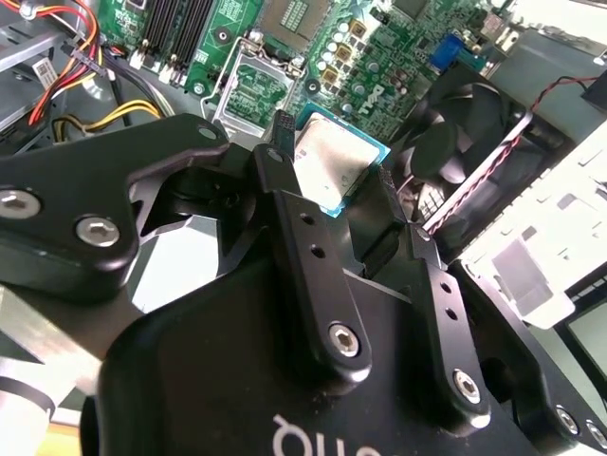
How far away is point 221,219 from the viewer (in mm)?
116

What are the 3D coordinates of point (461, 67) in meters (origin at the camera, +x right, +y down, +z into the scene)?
(0.096, -0.095, 0.225)

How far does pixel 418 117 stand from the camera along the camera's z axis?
25.6 cm

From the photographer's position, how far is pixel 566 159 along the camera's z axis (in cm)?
16.1

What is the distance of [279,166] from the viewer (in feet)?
0.366

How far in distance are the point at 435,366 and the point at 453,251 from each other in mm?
135

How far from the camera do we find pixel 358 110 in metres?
0.306

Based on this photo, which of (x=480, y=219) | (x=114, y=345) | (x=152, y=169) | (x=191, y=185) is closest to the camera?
(x=114, y=345)

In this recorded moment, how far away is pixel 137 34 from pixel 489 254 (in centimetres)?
27.0

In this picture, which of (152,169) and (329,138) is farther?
(329,138)

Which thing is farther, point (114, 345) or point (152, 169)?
point (152, 169)

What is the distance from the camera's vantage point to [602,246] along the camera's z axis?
17.25 inches

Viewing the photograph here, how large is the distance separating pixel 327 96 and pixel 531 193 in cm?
17.5

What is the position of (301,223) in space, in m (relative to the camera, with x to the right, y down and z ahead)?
(0.000, -0.001, 0.089)

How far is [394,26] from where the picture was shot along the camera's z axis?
10.52 inches

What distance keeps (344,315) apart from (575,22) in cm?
23.3

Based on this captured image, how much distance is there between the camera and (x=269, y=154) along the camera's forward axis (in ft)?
0.380

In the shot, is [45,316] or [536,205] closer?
[45,316]

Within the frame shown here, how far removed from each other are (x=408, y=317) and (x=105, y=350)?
0.221ft

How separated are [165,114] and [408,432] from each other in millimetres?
276

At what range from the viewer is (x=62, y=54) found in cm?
25.2

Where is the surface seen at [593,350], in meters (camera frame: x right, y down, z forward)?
(1.051, 0.444, 1.337)

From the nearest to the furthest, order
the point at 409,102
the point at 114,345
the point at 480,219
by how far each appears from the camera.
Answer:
the point at 114,345, the point at 480,219, the point at 409,102
